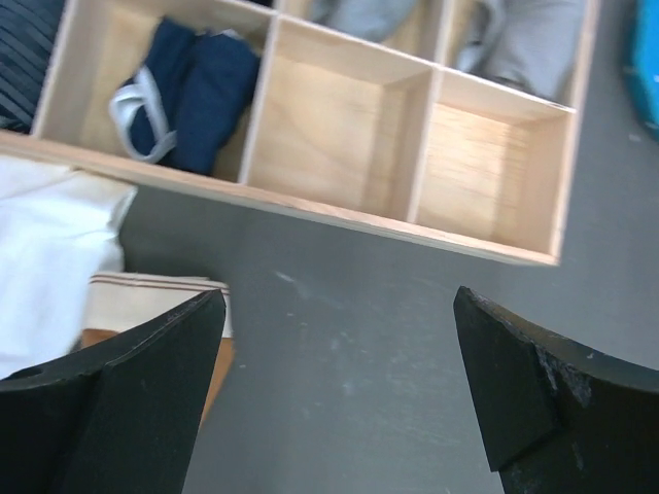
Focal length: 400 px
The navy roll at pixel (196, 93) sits 237 millimeters from the camera.
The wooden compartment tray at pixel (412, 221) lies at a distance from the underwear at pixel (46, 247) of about 225 millimeters.
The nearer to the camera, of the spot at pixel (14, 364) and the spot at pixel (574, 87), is the spot at pixel (14, 364).
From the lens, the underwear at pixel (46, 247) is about 239 millimeters away.
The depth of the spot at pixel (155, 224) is 273 millimeters.
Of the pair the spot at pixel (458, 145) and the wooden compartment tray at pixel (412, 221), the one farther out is the spot at pixel (458, 145).
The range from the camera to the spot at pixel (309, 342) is 293 millimeters.
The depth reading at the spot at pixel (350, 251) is 301 millimeters.
